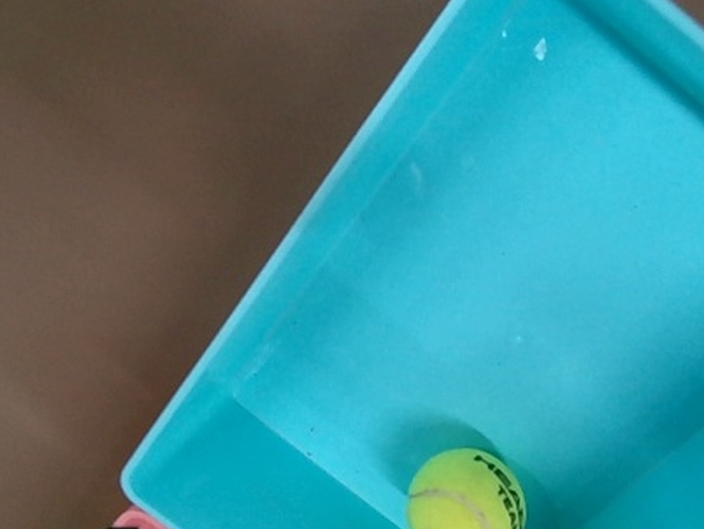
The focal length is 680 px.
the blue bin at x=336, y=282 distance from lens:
37.3 cm
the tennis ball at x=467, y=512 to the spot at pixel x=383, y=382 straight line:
8.7 cm
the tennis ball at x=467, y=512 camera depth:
33.7 cm
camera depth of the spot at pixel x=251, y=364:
40.4 cm
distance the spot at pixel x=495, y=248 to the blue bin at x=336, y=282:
8.9 cm
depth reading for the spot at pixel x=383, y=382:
38.7 cm
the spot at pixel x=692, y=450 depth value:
34.1 cm
